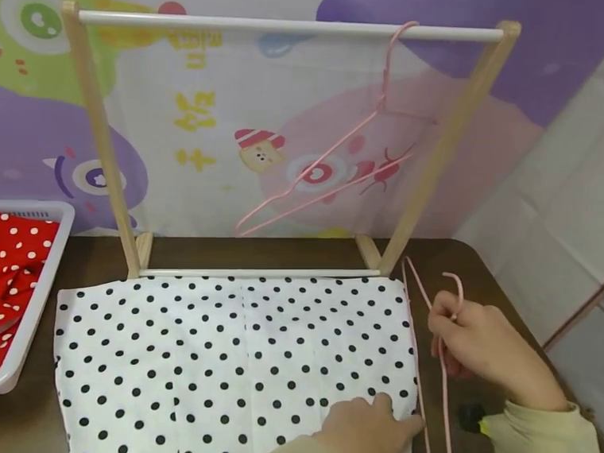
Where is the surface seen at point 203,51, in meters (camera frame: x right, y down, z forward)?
(-0.114, -0.227, 0.451)

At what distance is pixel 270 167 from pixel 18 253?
1.392 feet

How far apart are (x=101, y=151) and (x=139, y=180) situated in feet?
0.578

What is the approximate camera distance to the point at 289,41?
44.5 cm

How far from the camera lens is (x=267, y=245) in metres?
0.845

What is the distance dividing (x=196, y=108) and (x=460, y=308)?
0.405m

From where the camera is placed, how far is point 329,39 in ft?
1.462

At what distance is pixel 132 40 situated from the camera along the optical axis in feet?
1.406

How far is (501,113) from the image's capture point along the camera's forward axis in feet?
2.079

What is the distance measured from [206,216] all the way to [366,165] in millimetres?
291

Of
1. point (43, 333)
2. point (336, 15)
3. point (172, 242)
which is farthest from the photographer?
point (172, 242)

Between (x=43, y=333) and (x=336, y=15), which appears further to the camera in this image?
(x=43, y=333)

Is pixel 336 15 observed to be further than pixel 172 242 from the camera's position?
No

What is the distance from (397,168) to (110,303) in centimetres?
51.5

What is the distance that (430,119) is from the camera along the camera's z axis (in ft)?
1.899

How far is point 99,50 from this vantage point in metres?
0.436

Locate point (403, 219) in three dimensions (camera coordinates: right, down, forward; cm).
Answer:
(15.4, -1.3, 64.6)

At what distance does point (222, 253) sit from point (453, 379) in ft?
1.578

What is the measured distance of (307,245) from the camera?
910mm

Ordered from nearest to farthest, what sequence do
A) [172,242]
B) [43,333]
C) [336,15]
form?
[336,15] < [43,333] < [172,242]

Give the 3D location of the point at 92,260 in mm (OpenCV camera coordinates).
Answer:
(-364, 67, 656)

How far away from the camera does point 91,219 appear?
0.662m
